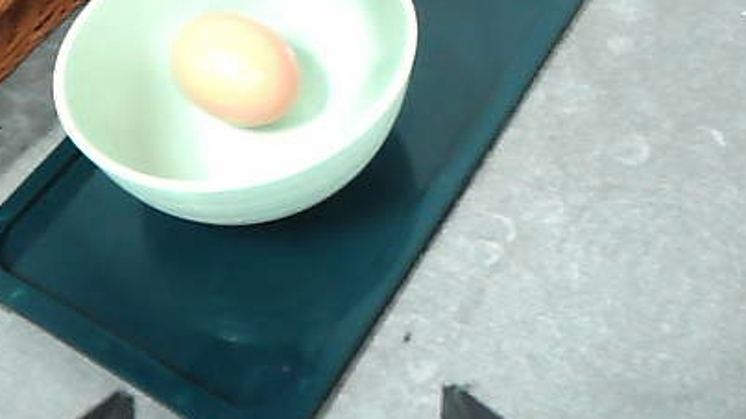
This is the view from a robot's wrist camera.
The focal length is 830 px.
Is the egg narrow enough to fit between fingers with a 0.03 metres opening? No.
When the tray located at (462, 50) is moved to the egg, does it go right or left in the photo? Left.
